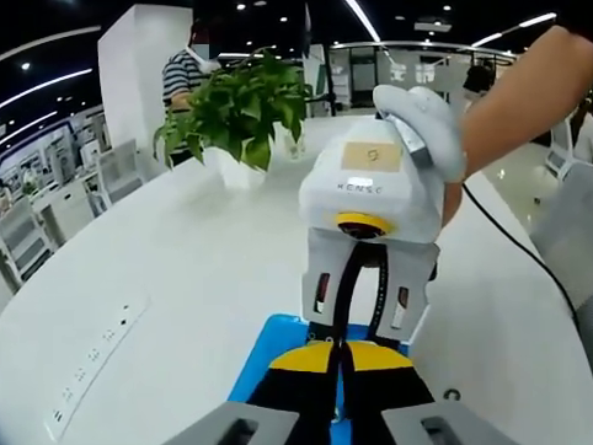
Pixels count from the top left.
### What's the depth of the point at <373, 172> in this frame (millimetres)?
103 mm

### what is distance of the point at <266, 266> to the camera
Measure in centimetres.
37.4 cm

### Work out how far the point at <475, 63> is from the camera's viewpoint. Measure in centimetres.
399.2 cm

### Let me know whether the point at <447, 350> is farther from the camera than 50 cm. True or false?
False

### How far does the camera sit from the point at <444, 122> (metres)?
0.095 m

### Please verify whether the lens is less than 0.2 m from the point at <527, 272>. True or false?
False

